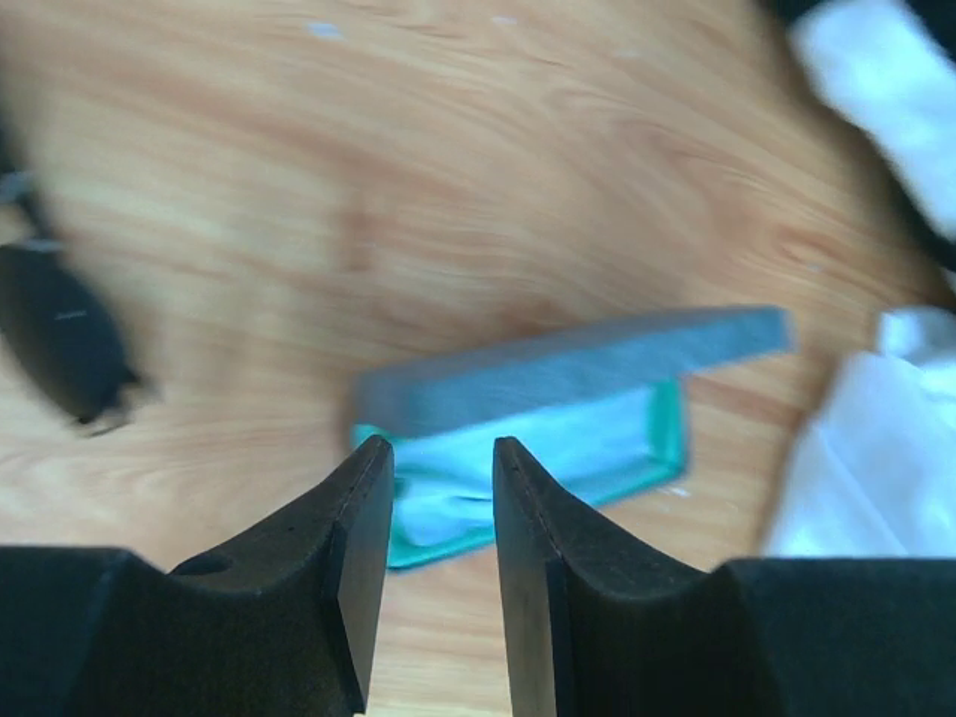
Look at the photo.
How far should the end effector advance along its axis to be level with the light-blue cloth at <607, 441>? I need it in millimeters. 87 millimeters
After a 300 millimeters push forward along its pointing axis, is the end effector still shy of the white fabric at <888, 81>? no
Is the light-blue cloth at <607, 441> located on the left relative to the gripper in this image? no
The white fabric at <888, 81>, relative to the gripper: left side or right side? right
